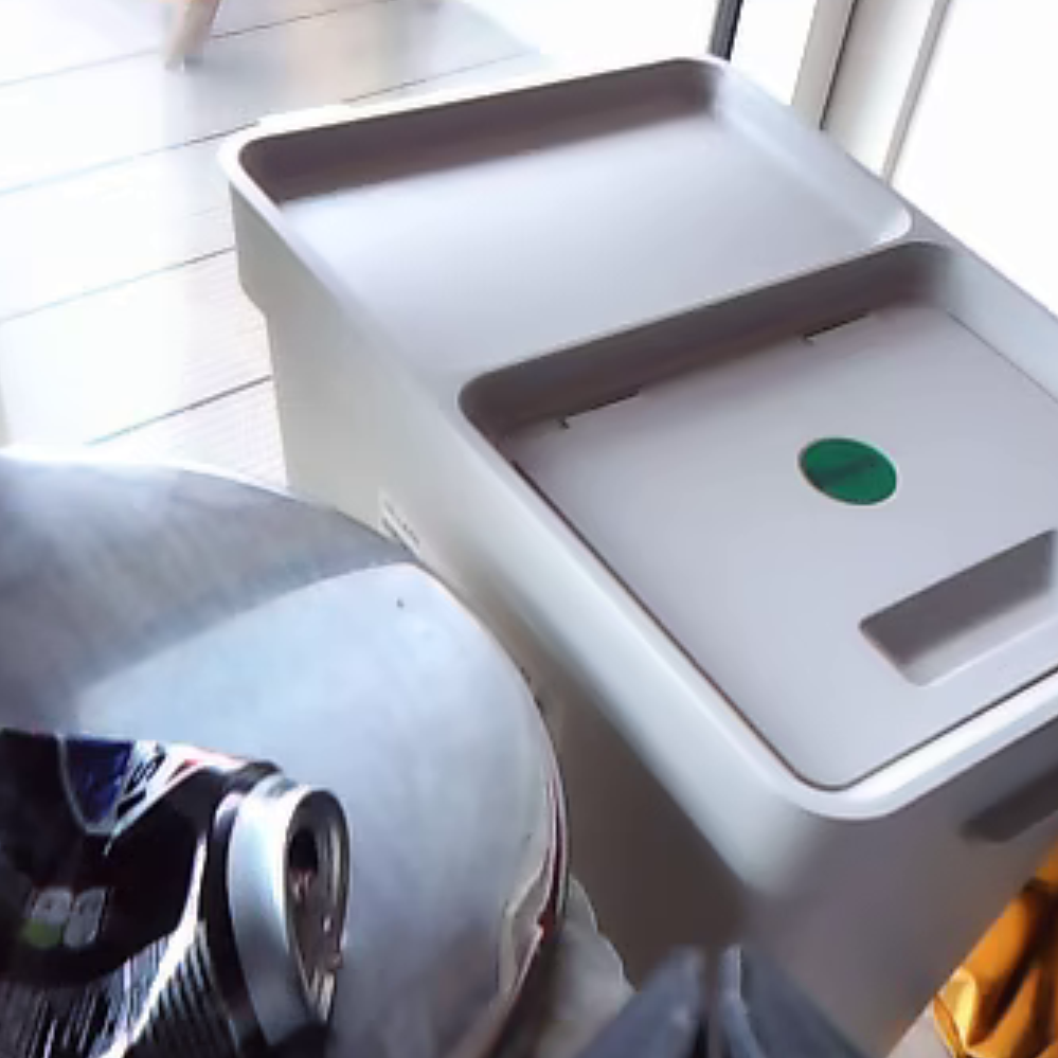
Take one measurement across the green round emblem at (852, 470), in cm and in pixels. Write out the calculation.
Actual span ≈ 3.5 cm
Edges: (802, 470), (894, 470)
Span in the image = 894 − 802 = 92 px
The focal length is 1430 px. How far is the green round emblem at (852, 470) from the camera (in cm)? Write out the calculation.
Depth = focal length × actual span ÷ span in the image = 1430 × 3.5 ÷ 92 = 54.4 cm
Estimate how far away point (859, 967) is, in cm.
52.1
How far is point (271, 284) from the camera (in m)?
0.555
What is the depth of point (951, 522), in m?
0.509
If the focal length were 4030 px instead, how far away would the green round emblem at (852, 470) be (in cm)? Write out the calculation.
Depth = focal length × actual span ÷ span in the image = 4030 × 3.5 ÷ 92 = 153.3 cm
